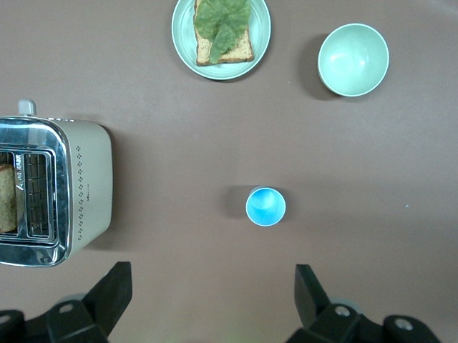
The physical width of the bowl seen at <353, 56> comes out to 0.13 m.
